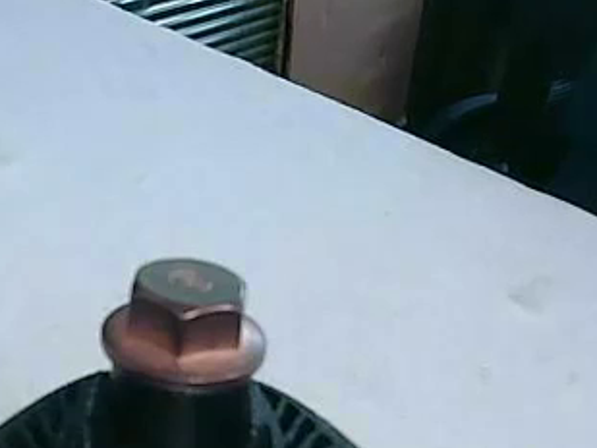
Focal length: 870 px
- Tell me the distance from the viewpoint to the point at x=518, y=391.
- 343 millimeters
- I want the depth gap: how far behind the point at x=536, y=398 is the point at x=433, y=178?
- 143 millimeters
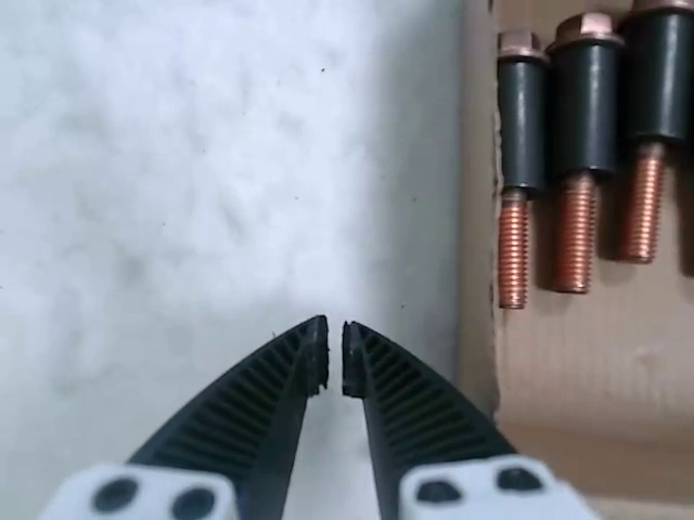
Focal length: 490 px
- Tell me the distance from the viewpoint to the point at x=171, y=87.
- 194 millimeters
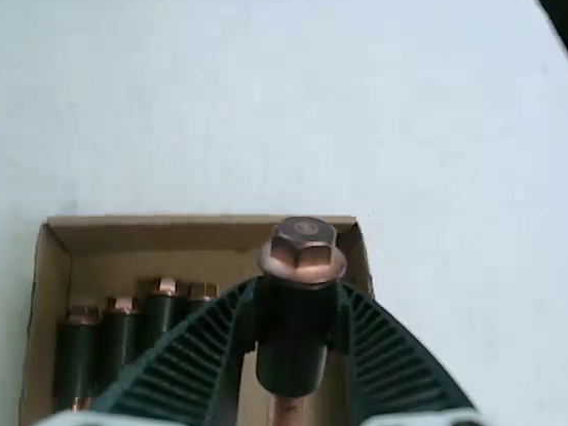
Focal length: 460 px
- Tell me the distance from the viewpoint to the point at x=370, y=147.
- 348 millimeters
